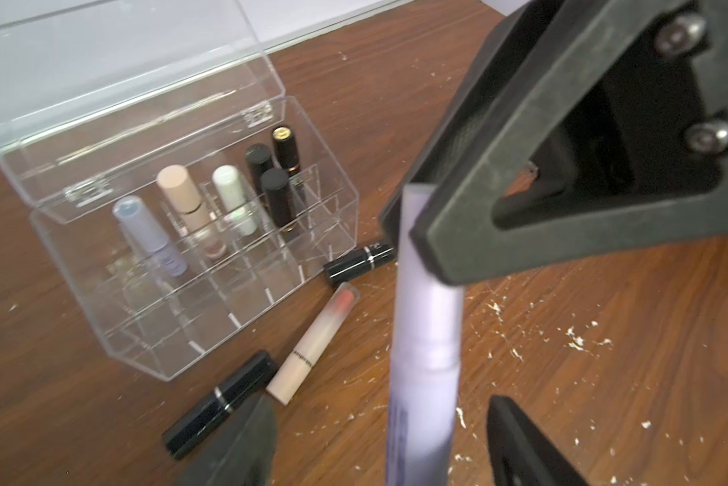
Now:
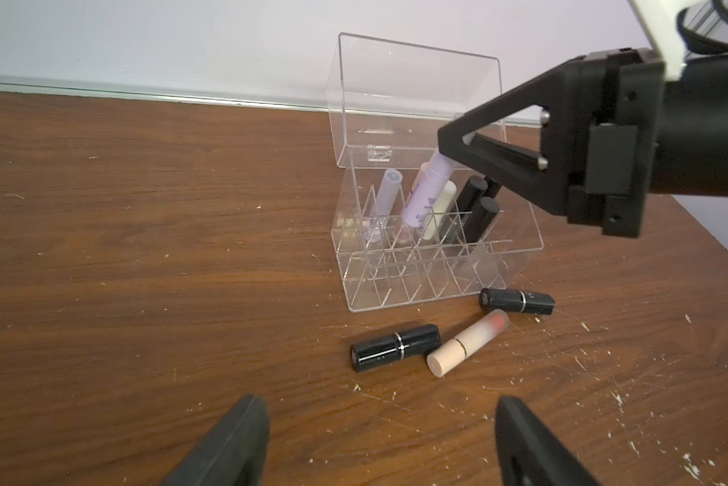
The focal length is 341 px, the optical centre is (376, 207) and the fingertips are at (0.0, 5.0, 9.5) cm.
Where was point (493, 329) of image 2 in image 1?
[339, 311]
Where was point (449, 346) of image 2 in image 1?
[287, 365]
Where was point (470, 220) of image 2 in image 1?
[270, 200]
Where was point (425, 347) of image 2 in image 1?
[259, 381]
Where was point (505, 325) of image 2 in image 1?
[355, 297]
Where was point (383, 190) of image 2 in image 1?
[133, 225]
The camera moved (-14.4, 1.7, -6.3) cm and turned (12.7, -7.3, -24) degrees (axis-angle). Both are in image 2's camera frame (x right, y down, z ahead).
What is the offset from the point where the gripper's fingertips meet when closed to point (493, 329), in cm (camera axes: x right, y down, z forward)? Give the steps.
Same point in image 1: (339, 311)
Lens distortion: small
Without the rotation = (339, 311) rotated by (-12.7, 7.3, 24) degrees = (322, 379)
Disparity in x = 322 - 493 = -171 px
Pixels from centre = 322 - 376 = -54 px
Depth = (focal length · move right - pixels from centre · move ahead) / disparity = (341 · (-14.4) - (-54) · (-6.3)) / (-171) = (-4910.4 - 340.2) / (-171) = -5250.6 / (-171) = 30.7 cm
Right of the camera ≈ 10.5 cm
Down from the camera ≈ 10.1 cm
From the fingertips = (right, down, depth) - fingertips = (10.5, 10.1, 30.7) - (0.0, 5.0, 9.5) = (10.5, 5.1, 21.2) cm
Would the fingertips close on that exact spot? no
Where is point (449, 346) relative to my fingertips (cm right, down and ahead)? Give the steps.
Same point in image 1: (287, 365)
Lens distortion: small
Without the rotation = (287, 365) rotated by (-12.7, 7.3, 24) degrees = (246, 410)
Disparity in x = 246 - 449 = -203 px
Pixels from centre = 246 - 376 = -130 px
Depth = (focal length · move right - pixels from centre · move ahead) / disparity = (341 · (-14.4) - (-130) · (-6.3)) / (-203) = (-4910.4 - 819) / (-203) = -5729.4 / (-203) = 28.2 cm
Right of the camera ≈ 6.0 cm
Down from the camera ≈ 10.6 cm
From the fingertips = (right, down, depth) - fingertips = (6.0, 10.6, 28.2) - (0.0, 5.0, 9.5) = (6.0, 5.6, 18.7) cm
Would the fingertips close on that exact spot? no
